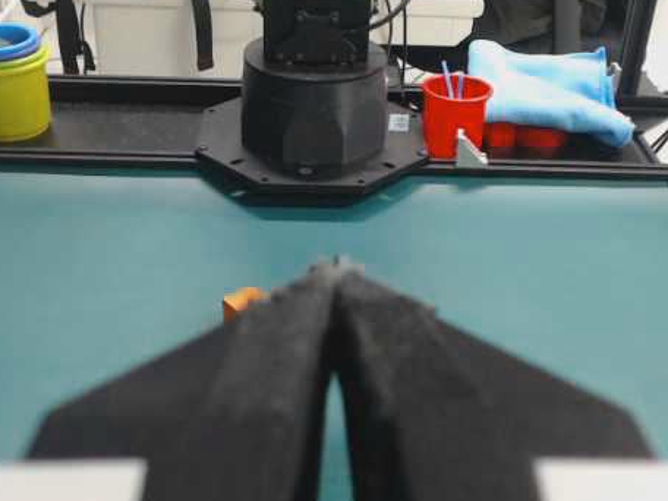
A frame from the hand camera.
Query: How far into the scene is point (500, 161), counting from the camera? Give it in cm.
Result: That's 82.1 cm.
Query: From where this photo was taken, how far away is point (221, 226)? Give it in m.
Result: I'd estimate 0.729 m.
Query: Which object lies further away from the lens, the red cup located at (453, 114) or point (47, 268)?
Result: The red cup located at (453, 114) is further away.
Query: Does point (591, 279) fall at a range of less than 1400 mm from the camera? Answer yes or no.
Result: yes
